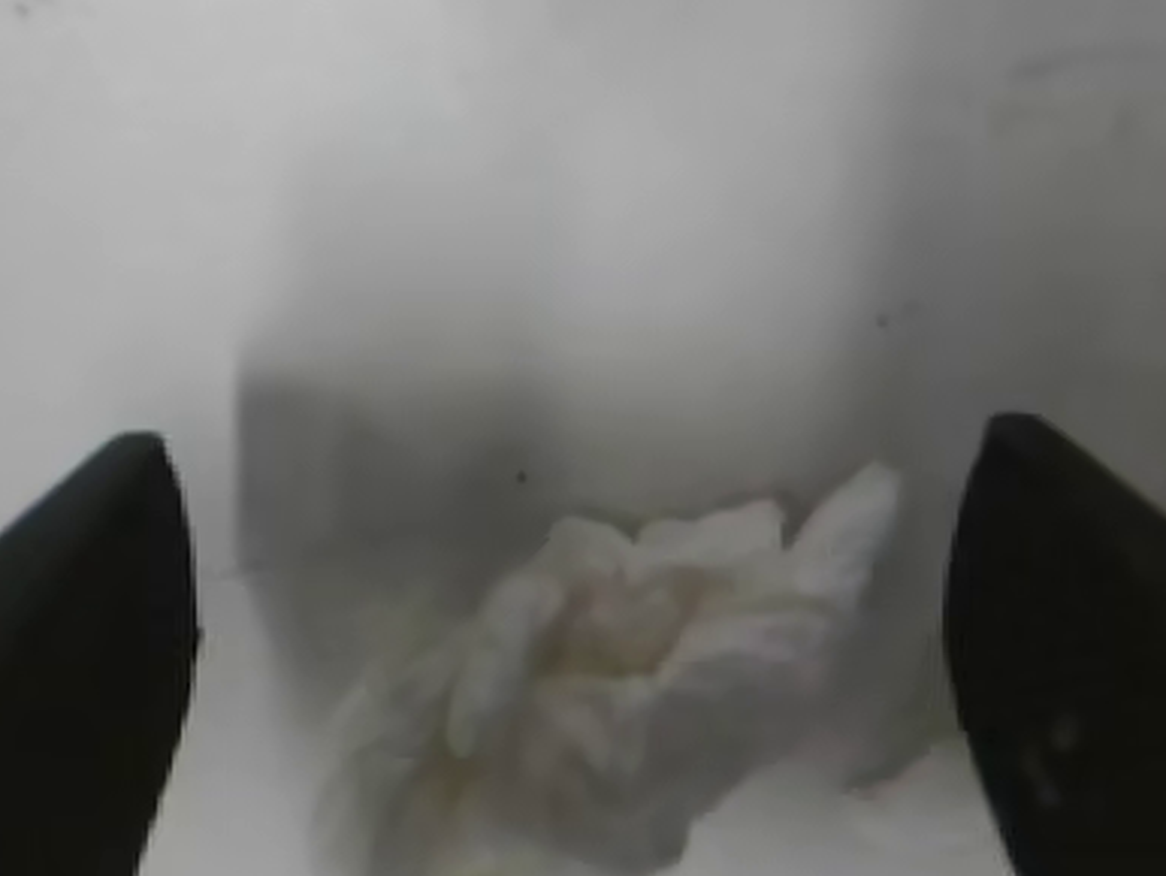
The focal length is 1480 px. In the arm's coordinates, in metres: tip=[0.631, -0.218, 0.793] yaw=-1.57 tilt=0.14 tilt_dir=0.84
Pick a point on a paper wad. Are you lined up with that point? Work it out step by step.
Paper wad: pixel (599, 705)
Going straight down, the gripper lands at: (581, 512)
Offset right in the image: about 0.002 m
Offset up in the image: about -0.016 m
Image right, in the arm's axes = (cos(yaw), sin(yaw)) = (cos(-1.57), sin(-1.57)) = (0.001, -1.000)
Image up, in the arm's axes = (-sin(yaw), cos(yaw)) = (1.000, 0.001)
Move = offset right * image right + offset up * image up = 0.002 * (0.001, -1.000) + (-0.016) * (1.000, 0.001) = (-0.016, -0.002) m
Target = tip + move = (0.631, -0.218) + (-0.016, -0.002) = (0.615, -0.220) m
Length of the move = sqrt((-0.016)^2 + (-0.002)^2) = 0.016 m
Lined up (within 0.02 m)? 0.016 < 0.02, so yes
